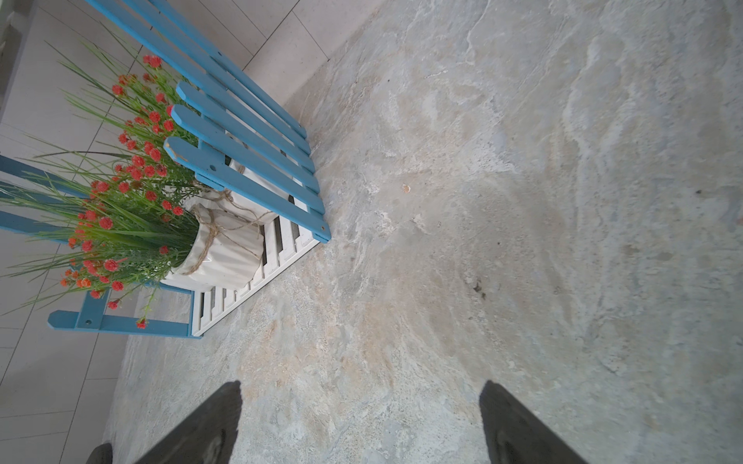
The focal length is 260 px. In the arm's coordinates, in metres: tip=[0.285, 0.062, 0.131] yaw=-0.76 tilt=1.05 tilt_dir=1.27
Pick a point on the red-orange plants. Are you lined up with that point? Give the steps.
Red-orange plants: pixel (120, 208)
Going straight down, the gripper lands at: (465, 383)
Error right in the image: about -0.232 m
Error up in the image: about 0.130 m
Image right, in the arm's axes = (cos(yaw), sin(yaw)) = (cos(-0.76), sin(-0.76)) = (0.725, -0.689)
Image up, in the arm's axes = (-sin(yaw), cos(yaw)) = (0.689, 0.725)
Move = error right * image right + error up * image up = -0.232 * (0.725, -0.689) + 0.130 * (0.689, 0.725) = (-0.079, 0.254) m
New position = tip + move = (0.285, 0.062) + (-0.079, 0.254) = (0.206, 0.316) m
Length of the move = sqrt((-0.079)^2 + 0.254^2) = 0.266 m
Lined up (within 0.02 m)? 0.266 >= 0.02, so no
